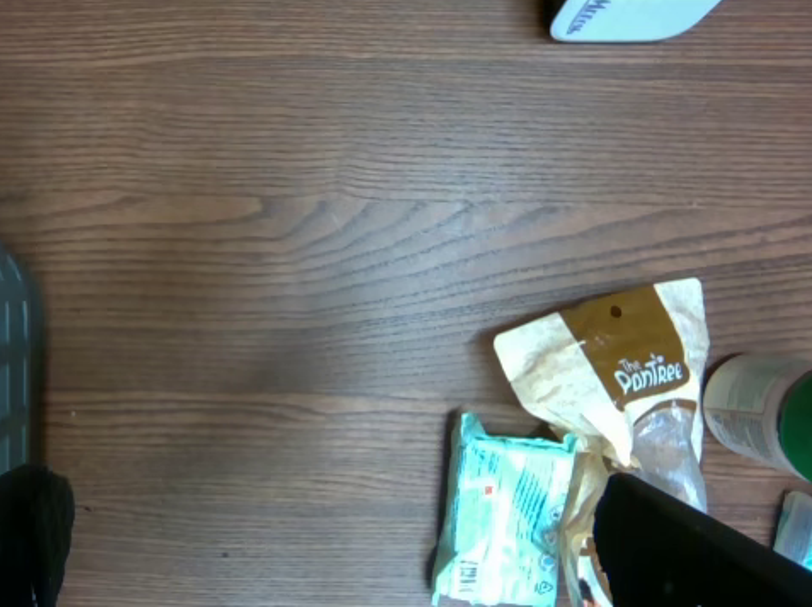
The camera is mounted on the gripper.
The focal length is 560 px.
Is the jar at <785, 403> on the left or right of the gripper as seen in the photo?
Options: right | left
right
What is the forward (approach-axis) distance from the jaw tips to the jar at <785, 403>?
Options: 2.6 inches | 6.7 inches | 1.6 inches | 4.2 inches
6.7 inches
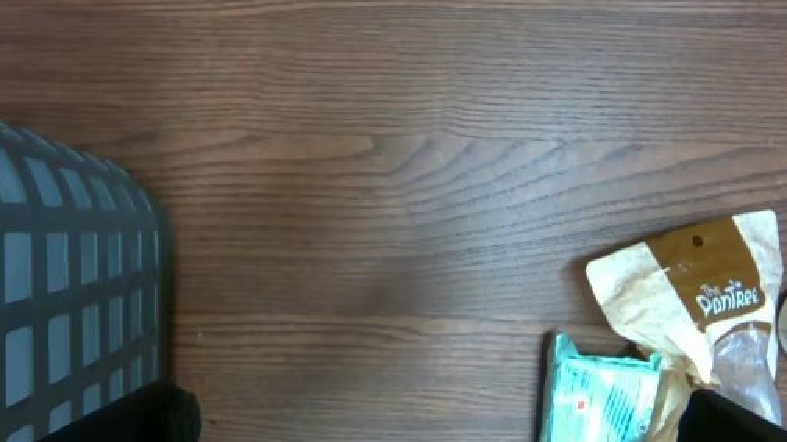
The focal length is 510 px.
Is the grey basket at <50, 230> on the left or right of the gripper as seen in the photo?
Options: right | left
left
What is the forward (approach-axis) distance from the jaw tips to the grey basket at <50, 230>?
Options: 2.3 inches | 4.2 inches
4.2 inches
